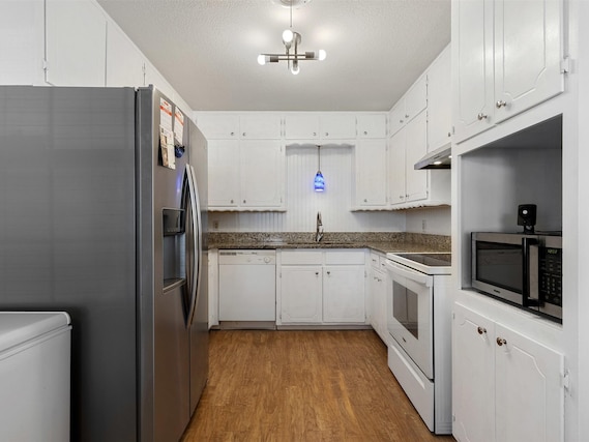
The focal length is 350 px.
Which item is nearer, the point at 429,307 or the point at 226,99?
the point at 429,307

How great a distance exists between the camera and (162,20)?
226cm

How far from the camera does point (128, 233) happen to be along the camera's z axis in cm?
142

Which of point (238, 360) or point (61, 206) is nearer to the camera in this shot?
point (61, 206)

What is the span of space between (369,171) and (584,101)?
325cm

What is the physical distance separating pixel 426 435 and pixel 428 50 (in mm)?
2609

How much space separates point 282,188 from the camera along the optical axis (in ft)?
13.6

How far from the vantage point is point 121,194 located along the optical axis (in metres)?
1.41

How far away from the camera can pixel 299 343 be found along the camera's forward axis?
11.3 ft

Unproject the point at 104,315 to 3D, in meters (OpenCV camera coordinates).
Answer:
(-0.78, 0.38, 1.41)

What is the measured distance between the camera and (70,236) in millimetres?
1400

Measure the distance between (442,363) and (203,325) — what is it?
146 centimetres

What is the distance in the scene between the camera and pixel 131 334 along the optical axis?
142cm

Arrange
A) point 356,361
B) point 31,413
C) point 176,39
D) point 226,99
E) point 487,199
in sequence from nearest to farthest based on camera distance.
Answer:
1. point 31,413
2. point 487,199
3. point 176,39
4. point 356,361
5. point 226,99

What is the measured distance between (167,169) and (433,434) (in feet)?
6.56

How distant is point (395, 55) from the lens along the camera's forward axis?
2756 millimetres

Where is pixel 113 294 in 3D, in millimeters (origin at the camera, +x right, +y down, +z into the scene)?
(-739, 299, 1411)

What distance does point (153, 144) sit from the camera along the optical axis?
143 cm

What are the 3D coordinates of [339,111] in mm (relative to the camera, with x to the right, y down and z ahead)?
(526, -1303, 4148)

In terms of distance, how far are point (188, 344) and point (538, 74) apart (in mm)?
1930

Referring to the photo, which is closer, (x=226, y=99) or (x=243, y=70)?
(x=243, y=70)

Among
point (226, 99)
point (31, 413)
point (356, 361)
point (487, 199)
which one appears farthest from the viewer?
point (226, 99)

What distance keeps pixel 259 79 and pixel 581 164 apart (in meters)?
2.74
